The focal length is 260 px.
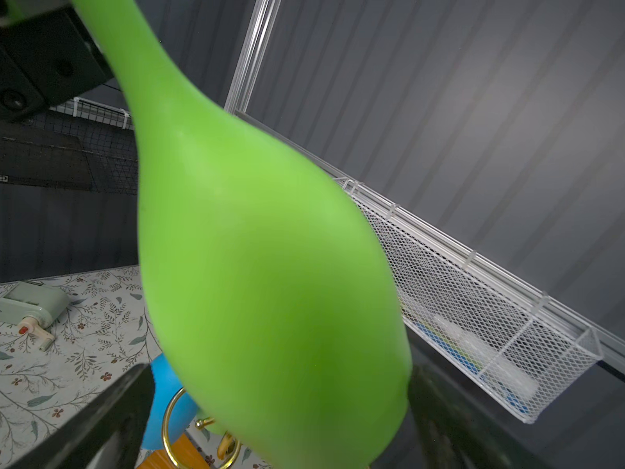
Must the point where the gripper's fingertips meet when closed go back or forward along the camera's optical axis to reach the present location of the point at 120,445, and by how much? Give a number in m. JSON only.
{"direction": "back", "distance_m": 0.020}

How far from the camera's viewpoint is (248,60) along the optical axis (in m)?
0.690

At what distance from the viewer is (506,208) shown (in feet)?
1.456

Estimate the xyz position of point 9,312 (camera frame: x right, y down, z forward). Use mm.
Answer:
(-556, 135, 421)

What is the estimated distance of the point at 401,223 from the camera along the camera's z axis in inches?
19.88

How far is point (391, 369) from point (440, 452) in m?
0.028

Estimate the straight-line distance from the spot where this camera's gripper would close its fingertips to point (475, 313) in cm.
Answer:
37.8

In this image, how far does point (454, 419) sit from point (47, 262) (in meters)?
0.849

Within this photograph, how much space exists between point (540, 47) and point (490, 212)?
22.5 centimetres

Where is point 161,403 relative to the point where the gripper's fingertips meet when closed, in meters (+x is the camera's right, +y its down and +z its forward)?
(-0.146, 0.117, 0.166)

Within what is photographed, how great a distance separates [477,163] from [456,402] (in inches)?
18.40

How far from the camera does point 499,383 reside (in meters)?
0.358

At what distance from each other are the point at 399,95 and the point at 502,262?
32.5 cm

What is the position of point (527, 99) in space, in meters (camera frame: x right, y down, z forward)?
(0.311, -0.187, 0.422)

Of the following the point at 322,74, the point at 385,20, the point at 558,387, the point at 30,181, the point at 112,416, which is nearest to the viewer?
the point at 112,416

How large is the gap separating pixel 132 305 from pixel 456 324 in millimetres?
675

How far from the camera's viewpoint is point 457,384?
49.4cm

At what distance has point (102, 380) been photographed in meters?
0.445

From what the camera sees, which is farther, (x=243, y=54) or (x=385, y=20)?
(x=243, y=54)

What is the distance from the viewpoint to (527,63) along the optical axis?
41.9cm

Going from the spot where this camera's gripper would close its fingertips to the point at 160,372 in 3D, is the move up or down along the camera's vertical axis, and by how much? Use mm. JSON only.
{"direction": "down", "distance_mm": 92}

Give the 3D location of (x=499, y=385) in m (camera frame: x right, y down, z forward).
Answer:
(0.226, 0.174, 0.357)

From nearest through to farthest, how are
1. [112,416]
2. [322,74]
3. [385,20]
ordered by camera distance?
[112,416]
[385,20]
[322,74]

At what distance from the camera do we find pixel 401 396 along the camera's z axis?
9.2 cm

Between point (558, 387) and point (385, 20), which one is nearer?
point (558, 387)

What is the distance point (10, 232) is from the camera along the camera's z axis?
0.491 metres

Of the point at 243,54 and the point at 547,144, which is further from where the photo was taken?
the point at 243,54
